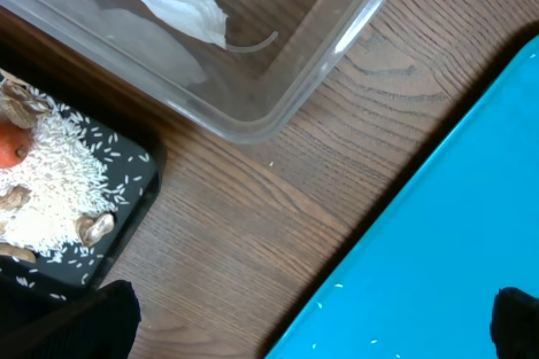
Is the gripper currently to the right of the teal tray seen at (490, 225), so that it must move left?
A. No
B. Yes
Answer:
A.
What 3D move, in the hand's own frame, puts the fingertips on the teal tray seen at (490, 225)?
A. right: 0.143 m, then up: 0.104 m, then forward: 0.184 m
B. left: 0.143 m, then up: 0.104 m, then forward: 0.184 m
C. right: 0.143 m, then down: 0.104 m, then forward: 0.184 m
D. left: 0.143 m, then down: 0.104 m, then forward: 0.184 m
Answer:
C.
